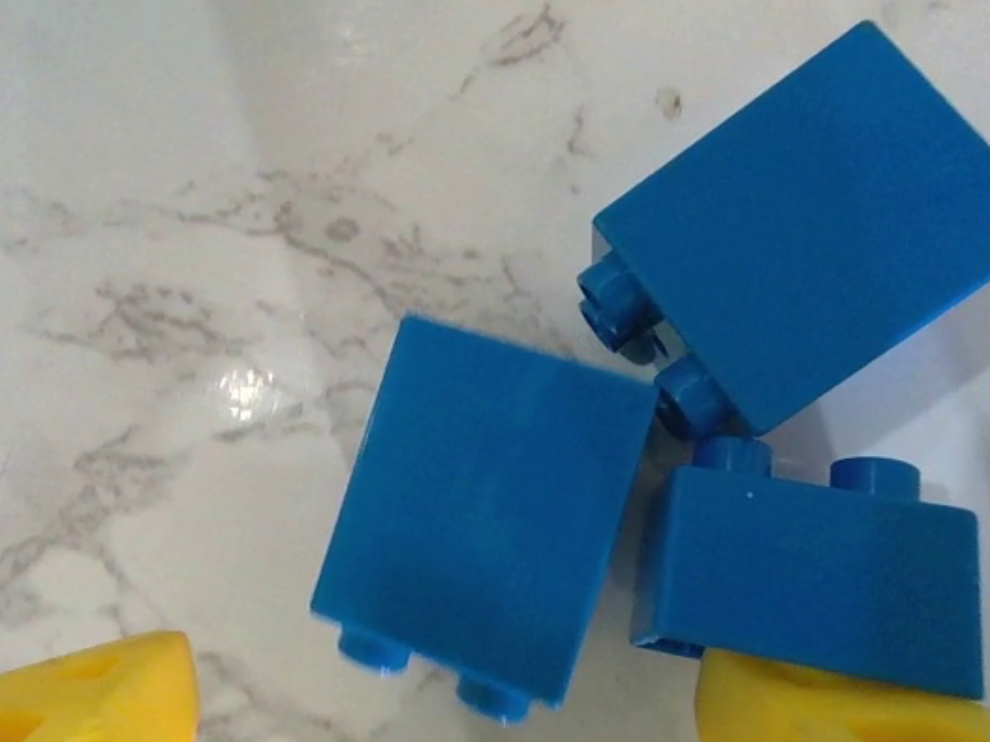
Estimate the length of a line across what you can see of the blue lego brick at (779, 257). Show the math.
Actual size ≈ 3.8 cm
Opposite edges: (678, 331), (965, 123)
Size in pixels = √((965 − 678)² + (331 − 123)²) = 354 px
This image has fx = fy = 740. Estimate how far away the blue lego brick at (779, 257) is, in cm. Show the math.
Depth = focal length × actual size / size in pixels = 740 × 3.8 / 354 = 7.9 cm
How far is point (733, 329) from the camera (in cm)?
8.3
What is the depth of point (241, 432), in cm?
12.6
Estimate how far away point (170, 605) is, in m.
0.12
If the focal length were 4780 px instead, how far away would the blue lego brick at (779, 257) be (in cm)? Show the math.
Depth = focal length × actual size / size in pixels = 4780 × 3.8 / 354 = 51.3 cm
